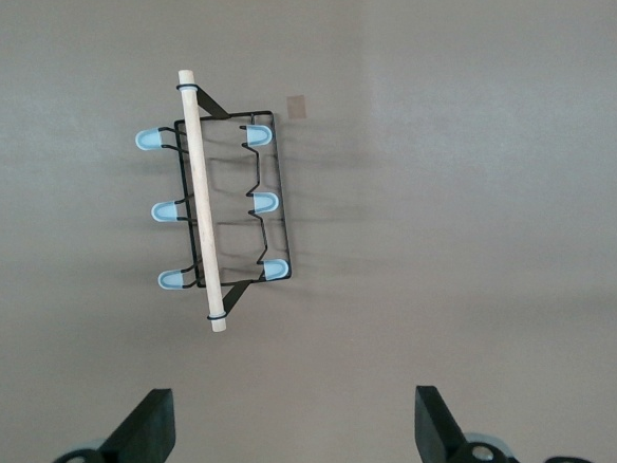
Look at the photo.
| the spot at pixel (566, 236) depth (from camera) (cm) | 56.8 |
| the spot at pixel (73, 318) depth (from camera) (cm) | 58.6 |
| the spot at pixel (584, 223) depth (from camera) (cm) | 56.6 |
